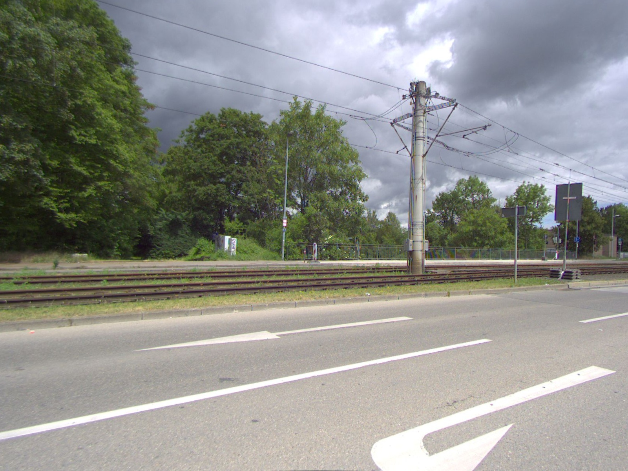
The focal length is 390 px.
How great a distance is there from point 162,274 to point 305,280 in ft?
17.2

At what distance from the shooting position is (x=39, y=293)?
906 cm

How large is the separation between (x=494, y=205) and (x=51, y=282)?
53.2 meters

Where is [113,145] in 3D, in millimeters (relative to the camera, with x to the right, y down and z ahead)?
(-10364, -4448, 20203)

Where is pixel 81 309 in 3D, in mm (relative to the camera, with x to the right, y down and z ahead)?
(-4183, 1273, 7003)

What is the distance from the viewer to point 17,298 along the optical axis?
774 centimetres

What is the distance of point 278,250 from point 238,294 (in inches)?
653

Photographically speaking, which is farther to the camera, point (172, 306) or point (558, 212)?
point (558, 212)

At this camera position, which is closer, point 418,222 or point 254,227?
point 418,222

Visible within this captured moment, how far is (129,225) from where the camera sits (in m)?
28.1

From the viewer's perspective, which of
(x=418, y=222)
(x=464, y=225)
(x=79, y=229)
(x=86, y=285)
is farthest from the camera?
(x=464, y=225)

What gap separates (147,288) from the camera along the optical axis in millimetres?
9770

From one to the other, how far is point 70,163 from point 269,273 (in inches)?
486

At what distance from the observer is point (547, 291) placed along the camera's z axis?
12.3 metres

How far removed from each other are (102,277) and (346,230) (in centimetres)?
2129

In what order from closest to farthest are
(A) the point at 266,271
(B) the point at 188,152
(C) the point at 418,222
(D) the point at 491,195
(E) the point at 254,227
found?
(A) the point at 266,271
(C) the point at 418,222
(E) the point at 254,227
(B) the point at 188,152
(D) the point at 491,195

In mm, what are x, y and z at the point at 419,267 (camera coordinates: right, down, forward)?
(4866, 1439, 17673)

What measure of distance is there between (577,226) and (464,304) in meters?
62.5

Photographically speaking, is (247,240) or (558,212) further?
(247,240)

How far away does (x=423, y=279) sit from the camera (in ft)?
45.7

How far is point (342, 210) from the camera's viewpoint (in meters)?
31.0

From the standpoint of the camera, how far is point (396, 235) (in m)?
61.5

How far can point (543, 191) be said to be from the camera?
49.4 m
